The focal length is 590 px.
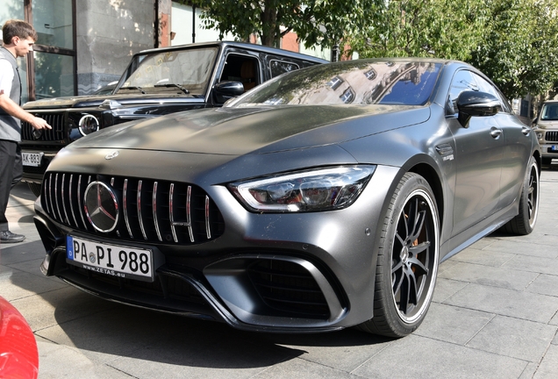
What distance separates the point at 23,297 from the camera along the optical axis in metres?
3.47

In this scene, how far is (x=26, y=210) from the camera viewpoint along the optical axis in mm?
6648

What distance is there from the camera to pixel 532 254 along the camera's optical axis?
188 inches

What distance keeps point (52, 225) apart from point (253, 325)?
4.25 ft

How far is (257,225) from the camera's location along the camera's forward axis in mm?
2340

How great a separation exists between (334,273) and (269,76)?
4563mm

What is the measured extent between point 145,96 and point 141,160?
3.28m

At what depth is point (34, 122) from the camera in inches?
188

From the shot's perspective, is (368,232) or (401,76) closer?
(368,232)

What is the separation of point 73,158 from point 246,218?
43.2 inches

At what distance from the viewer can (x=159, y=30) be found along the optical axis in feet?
47.1

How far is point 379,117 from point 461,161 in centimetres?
78

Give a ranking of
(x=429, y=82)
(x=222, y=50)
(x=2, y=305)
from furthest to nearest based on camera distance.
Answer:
(x=222, y=50) → (x=429, y=82) → (x=2, y=305)

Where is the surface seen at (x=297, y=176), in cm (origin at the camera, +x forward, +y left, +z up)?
(241, -8, 5)

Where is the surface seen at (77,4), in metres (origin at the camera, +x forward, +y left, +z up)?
(12.79, 4.36, 4.00)

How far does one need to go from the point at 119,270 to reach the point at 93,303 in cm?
89

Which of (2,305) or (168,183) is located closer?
(2,305)

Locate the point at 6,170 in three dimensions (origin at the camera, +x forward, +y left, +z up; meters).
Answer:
(5.00, 2.30, 0.16)

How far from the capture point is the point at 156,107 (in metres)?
5.62

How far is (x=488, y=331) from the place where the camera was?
9.81 ft

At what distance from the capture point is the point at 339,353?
268 cm

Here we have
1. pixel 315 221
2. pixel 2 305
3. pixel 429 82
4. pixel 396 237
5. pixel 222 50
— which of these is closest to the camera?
pixel 2 305

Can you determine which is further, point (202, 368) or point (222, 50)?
point (222, 50)
